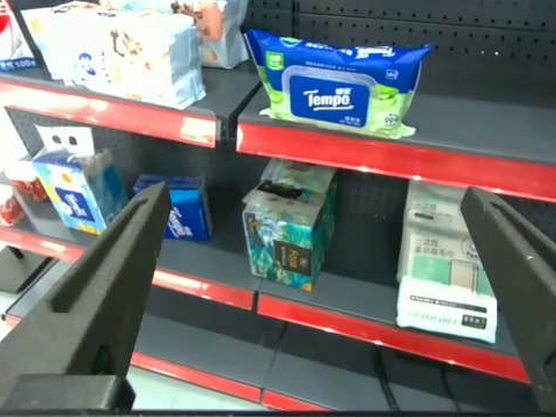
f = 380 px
distance camera the point at 2,26
0.588 meters
Which of the point at 279,144 and the point at 255,329 is at the greater distance from the camera?
the point at 255,329
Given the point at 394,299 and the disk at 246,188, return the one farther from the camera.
I can't find the disk in this picture.
Locate a blue-and-green wipes packet with one point.
338,80
